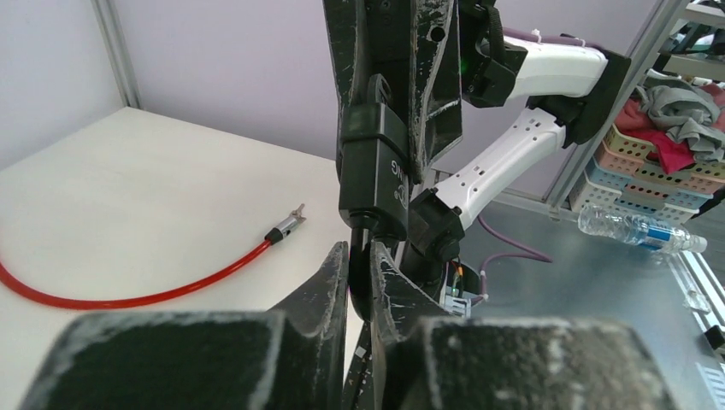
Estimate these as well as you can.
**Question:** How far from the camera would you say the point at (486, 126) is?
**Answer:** Seen from the camera, the point at (486, 126) lies at a depth of 74.6 centimeters.

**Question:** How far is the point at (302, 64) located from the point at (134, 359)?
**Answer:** Going straight from the point at (302, 64) to the point at (134, 359) covers 79.8 centimeters.

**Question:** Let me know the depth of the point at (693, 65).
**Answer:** Measured from the camera, the point at (693, 65) is 67.7 centimeters away.

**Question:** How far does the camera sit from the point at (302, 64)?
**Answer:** The camera depth at the point at (302, 64) is 76.0 centimeters.

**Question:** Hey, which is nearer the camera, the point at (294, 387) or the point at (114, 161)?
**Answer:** Of the point at (294, 387) and the point at (114, 161), the camera is closer to the point at (294, 387).

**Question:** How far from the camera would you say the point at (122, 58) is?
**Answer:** In camera coordinates, the point at (122, 58) has a depth of 83.5 centimeters.

